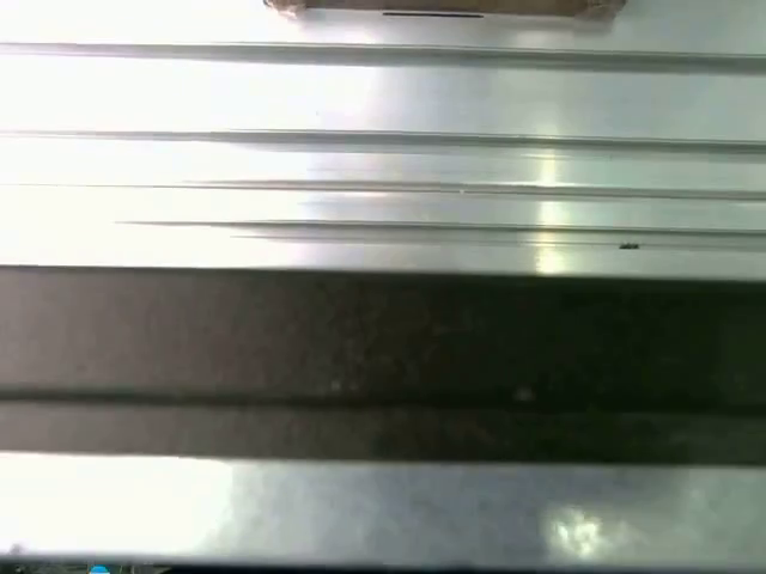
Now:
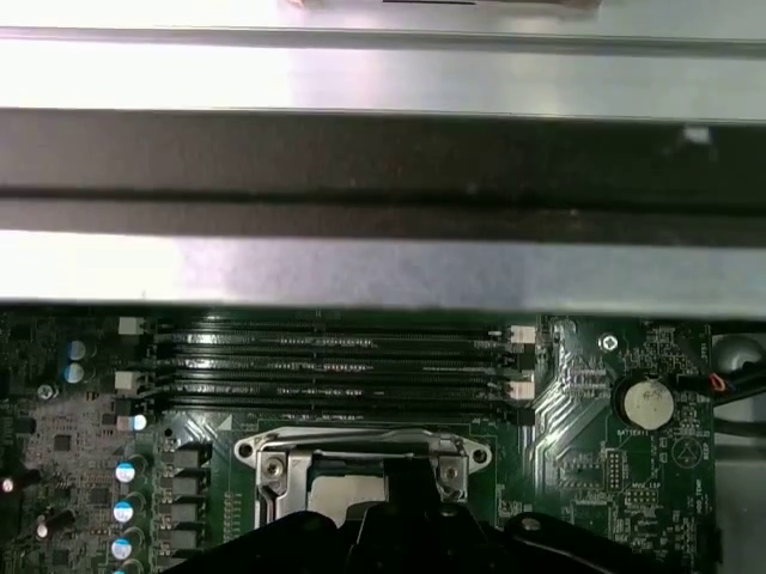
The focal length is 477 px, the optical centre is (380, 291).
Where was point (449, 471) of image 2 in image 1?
hidden
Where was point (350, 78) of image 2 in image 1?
[351, 96]
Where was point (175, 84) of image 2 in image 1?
[166, 103]
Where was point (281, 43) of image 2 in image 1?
[278, 59]
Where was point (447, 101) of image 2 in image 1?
[454, 120]
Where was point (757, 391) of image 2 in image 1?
out of view
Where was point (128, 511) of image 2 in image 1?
out of view
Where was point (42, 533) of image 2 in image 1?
out of view
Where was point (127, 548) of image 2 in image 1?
out of view
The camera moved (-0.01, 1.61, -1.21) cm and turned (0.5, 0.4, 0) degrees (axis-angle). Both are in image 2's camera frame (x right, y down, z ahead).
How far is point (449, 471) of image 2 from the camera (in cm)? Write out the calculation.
In image 1: hidden, so can't triangulate
Depth by eye ≈ 18.5 cm
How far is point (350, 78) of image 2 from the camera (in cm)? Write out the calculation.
In image 1: (351, 96)
Lens distortion: small
Without the rotation = (351, 96) rotated by (-0.5, -0.4, 0) degrees = (348, 101)
Parallax in y = 101 - 78 = 23 px
Pixels from centre = 101 - 291 = -190 px
Depth = (focal length * move down - pixels from centre * move ahead) / parallax = (477 * 1.61 - (-190) * (-1.21)) / 23 = (767.97 - 229.9) / 23 = 538.07 / 23 = 23.4 cm
